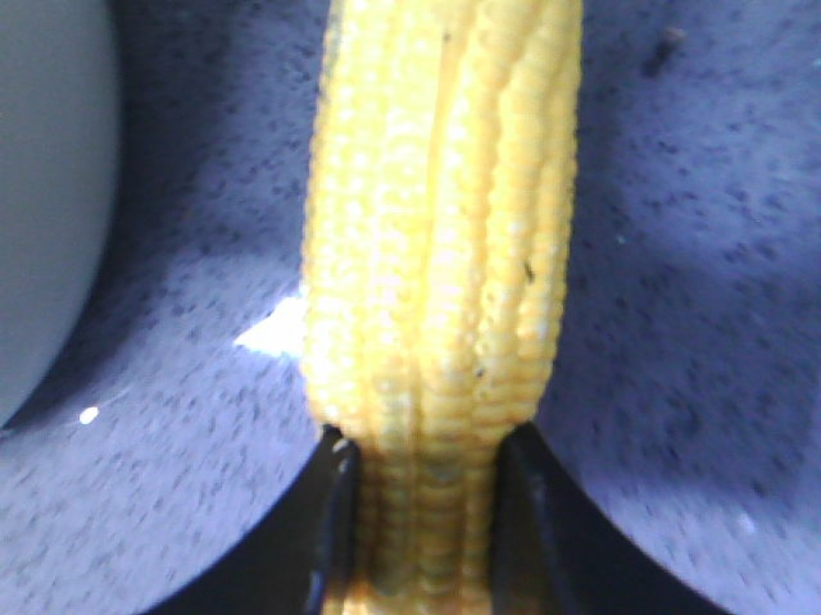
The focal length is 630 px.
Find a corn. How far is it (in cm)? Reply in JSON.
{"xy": [440, 204], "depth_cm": 10.2}
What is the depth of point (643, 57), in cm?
14.3
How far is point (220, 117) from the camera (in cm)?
16.5
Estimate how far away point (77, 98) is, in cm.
14.3
